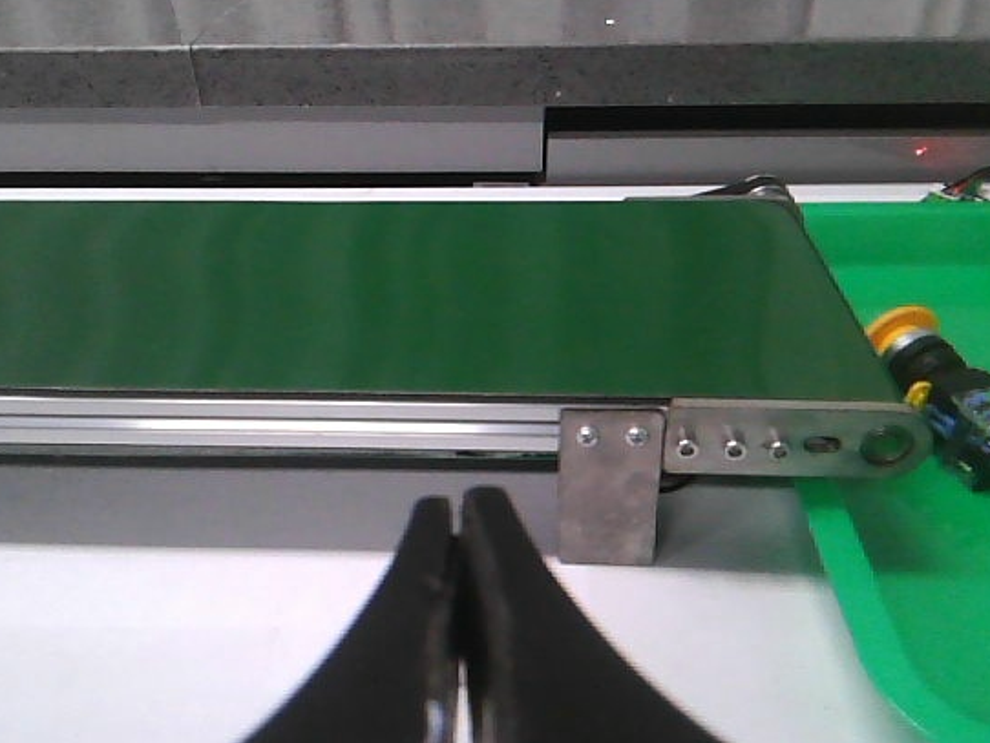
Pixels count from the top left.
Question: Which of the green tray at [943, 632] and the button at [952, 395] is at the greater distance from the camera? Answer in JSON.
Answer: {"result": "button"}

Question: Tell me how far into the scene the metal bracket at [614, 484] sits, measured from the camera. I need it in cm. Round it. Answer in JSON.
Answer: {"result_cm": 30}

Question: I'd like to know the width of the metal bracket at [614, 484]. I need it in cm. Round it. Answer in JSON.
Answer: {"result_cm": 3}

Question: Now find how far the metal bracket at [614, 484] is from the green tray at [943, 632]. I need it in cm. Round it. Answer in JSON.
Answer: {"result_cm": 11}

